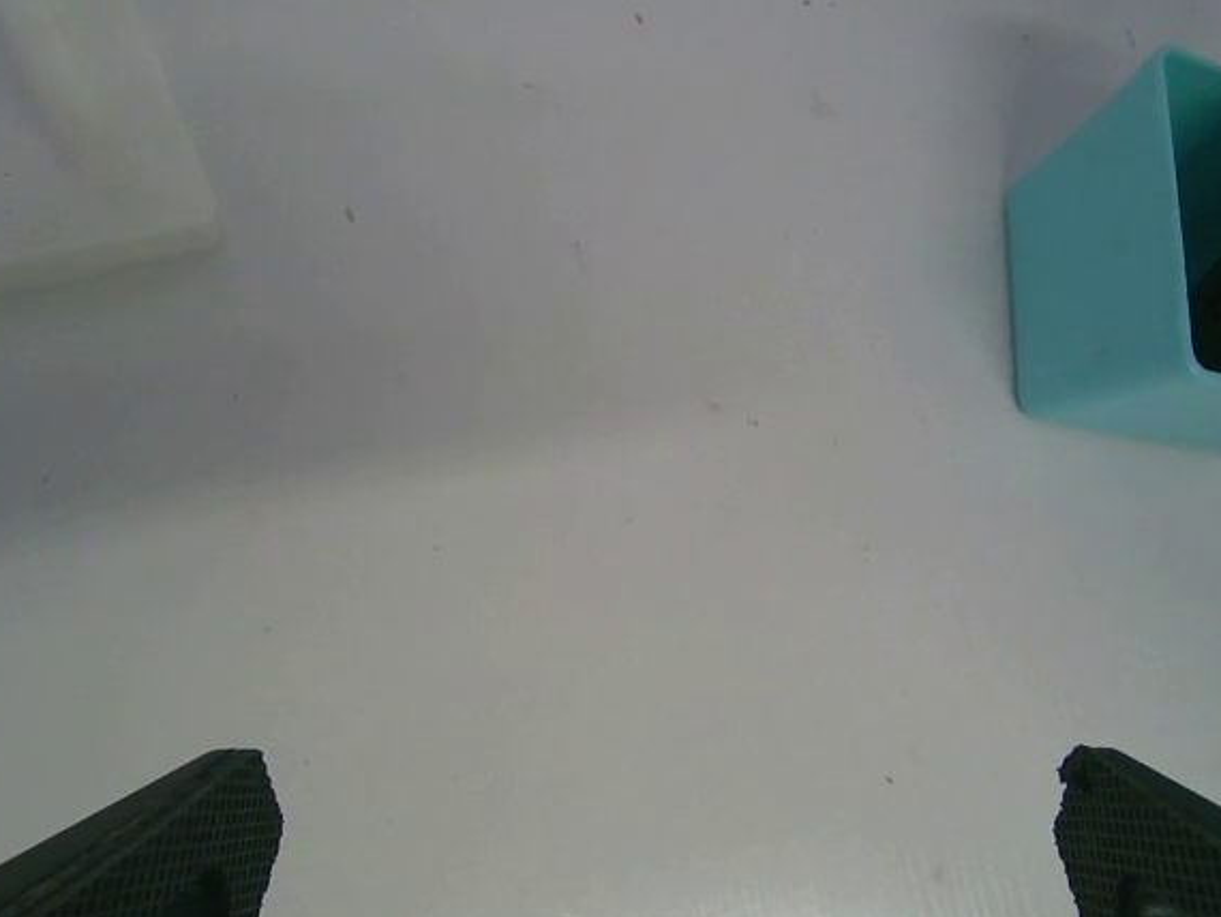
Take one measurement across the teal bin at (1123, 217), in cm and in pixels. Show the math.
Real size ≈ 13.3 cm
Edge pixels: (1173, 50), (1173, 442)
Size in pixels = 442 - 50 = 392 px
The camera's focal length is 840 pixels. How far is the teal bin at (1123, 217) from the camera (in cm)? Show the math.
Depth = focal length · real size / size in pixels = 840 · 13.3 / 392 = 28.5 cm
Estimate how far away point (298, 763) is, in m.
0.200
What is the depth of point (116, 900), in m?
0.070
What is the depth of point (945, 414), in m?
0.291
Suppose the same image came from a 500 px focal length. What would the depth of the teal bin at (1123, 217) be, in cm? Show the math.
Depth = focal length · real size / size in pixels = 500 · 13.3 / 392 = 17.0 cm
